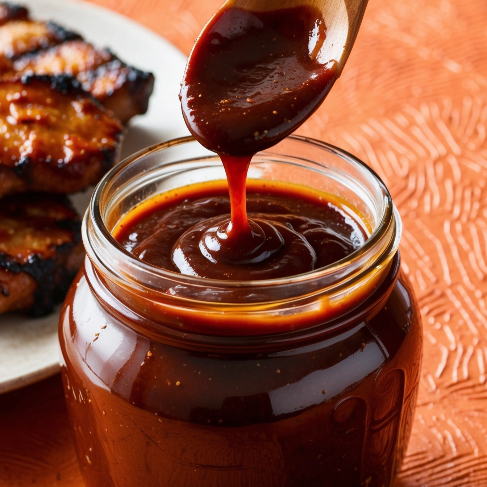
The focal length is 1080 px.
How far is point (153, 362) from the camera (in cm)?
26.7
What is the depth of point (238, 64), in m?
0.28
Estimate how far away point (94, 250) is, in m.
0.28
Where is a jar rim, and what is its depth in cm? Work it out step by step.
Location: (213, 283)
Edge pixels: (82, 230), (399, 227)
Size in pixels = √((399 − 82)² + (230 − 227)²) = 317 px
Real size ≈ 8.0 cm
Depth = focal length × real size ÷ size in pixels = 1080 × 8.0 ÷ 317 = 27.3 cm
